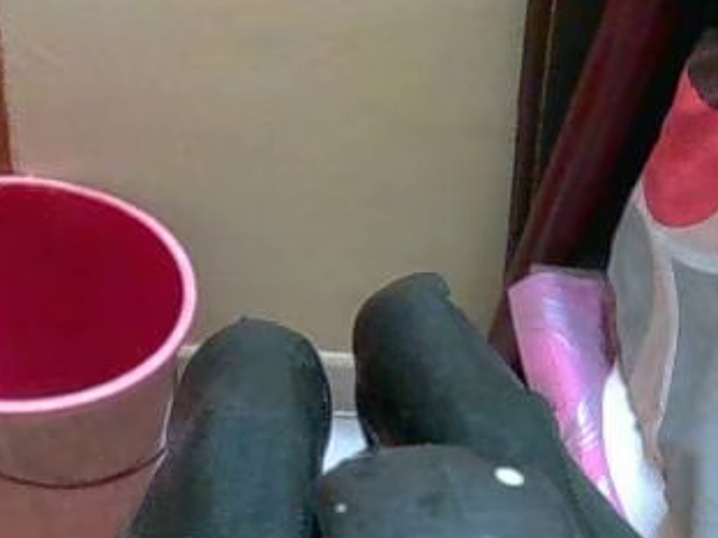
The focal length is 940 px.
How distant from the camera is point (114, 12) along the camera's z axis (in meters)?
0.736

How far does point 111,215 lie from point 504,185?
340 mm

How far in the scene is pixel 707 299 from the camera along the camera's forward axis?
0.540 m

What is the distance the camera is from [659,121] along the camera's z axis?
0.661 m

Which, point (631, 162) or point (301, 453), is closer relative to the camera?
point (301, 453)

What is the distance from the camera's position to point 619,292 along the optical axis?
65.7 centimetres

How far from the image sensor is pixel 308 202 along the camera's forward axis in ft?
2.814

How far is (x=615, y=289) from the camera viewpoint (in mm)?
663

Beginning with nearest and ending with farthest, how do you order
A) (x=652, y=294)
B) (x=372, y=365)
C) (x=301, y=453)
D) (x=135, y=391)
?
(x=301, y=453), (x=372, y=365), (x=652, y=294), (x=135, y=391)

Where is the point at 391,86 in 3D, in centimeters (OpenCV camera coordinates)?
(2.5, -14.7, 78.3)

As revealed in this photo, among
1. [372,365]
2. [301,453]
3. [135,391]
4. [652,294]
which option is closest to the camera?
[301,453]

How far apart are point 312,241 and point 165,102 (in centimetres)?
19.0

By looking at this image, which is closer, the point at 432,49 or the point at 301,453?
the point at 301,453

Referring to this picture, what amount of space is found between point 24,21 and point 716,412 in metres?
0.571

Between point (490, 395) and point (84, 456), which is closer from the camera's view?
point (490, 395)

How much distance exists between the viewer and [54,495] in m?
0.737

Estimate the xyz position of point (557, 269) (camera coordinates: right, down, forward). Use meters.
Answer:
(0.148, 0.000, 0.731)

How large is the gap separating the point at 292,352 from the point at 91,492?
28.52 inches

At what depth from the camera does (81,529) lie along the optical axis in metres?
0.794

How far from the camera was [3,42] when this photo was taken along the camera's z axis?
750 millimetres

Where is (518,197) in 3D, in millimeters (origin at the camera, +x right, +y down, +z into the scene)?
(129, -58, 793)

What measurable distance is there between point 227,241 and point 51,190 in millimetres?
168

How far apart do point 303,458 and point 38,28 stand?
2.442 feet
